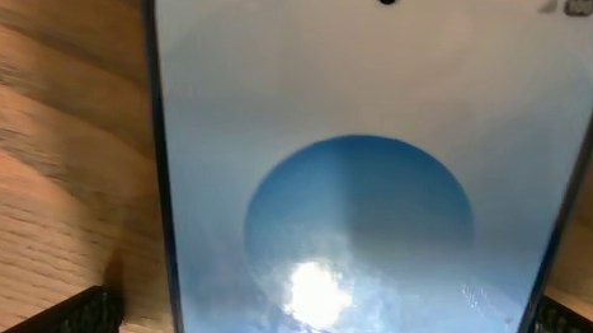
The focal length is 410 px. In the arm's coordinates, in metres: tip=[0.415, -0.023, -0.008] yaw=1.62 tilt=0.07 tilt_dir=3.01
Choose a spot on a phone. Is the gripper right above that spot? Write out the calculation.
Phone: at (382, 84)
Going straight down, the gripper lands at: (312, 313)
Offset right in the image ≈ 0.012 m
Offset up in the image ≈ 0.054 m
Image right, in the arm's axes = (cos(yaw), sin(yaw)) = (cos(1.62), sin(1.62)) = (-0.049, 0.999)
Image up, in the arm's axes = (-sin(yaw), cos(yaw)) = (-0.999, -0.049)
Move = offset right × image right + offset up × image up = 0.012 × (-0.049, 0.999) + 0.054 × (-0.999, -0.049) = (-0.055, 0.009) m
Goal = tip + move = (0.415, -0.023) + (-0.055, 0.009) = (0.360, -0.014) m
Distance to move = √((-0.055)² + 0.009²) = 0.056 m
Lined up (within 0.02 m)? 0.056 ≥ 0.02, so no
